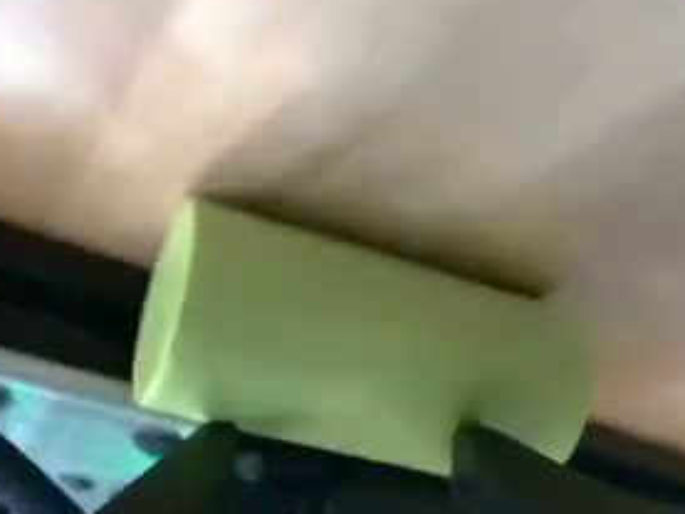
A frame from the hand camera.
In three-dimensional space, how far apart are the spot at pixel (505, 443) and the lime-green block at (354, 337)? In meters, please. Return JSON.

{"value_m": 0.023}

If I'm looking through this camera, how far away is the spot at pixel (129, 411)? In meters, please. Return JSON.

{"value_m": 0.127}

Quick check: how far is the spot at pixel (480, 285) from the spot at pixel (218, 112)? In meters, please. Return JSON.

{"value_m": 0.052}

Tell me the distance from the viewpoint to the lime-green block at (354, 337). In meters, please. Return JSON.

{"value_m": 0.104}

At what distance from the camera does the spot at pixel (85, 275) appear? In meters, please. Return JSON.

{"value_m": 0.126}

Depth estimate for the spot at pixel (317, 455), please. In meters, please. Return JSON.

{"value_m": 0.137}

